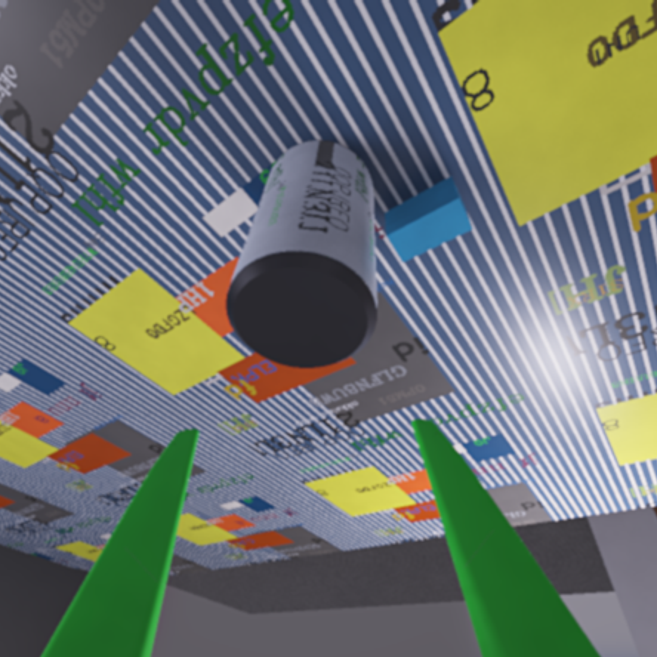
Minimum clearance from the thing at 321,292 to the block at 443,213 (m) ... 0.010m
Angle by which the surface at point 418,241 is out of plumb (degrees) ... 90 deg
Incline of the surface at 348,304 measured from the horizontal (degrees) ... 0 deg
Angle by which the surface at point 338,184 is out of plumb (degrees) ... 0 deg
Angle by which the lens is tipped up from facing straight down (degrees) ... 43 deg
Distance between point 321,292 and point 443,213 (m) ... 0.113m
